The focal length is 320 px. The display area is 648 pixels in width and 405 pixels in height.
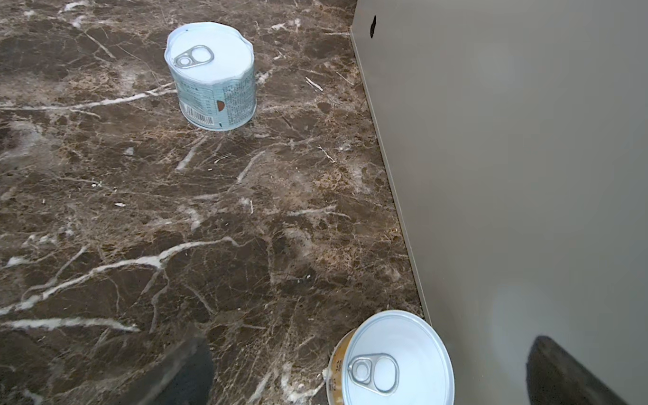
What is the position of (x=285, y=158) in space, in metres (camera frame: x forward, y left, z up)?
(0.334, 0.037, 0.043)

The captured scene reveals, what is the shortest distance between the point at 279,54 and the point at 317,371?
328 mm

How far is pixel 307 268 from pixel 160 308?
0.112 metres

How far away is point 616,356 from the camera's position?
0.398 ft

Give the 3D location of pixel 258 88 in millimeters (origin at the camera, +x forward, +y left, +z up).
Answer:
(369, 73, 123)

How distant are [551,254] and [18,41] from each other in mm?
492

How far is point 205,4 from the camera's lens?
0.414m

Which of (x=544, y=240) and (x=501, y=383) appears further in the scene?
(x=501, y=383)

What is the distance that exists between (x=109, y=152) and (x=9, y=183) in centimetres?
6.8

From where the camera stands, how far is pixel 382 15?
1.058ft

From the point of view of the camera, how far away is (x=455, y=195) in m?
0.223

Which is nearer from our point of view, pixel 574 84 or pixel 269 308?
pixel 574 84

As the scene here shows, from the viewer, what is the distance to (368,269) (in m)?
0.297

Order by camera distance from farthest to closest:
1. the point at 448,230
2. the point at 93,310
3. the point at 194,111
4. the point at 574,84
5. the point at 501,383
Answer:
the point at 194,111
the point at 93,310
the point at 448,230
the point at 501,383
the point at 574,84

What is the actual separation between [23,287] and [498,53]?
13.80 inches

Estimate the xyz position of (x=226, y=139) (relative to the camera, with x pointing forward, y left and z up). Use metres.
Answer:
(0.335, 0.096, 0.060)

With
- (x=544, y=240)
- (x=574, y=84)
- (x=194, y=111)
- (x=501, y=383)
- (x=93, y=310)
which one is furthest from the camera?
(x=194, y=111)

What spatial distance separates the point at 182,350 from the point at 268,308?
18.2 cm

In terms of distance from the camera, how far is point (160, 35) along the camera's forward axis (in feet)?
1.249

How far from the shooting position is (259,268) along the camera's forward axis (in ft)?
0.939

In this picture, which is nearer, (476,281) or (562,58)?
(562,58)

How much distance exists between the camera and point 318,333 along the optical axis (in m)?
0.270

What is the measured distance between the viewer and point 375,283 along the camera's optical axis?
0.293m
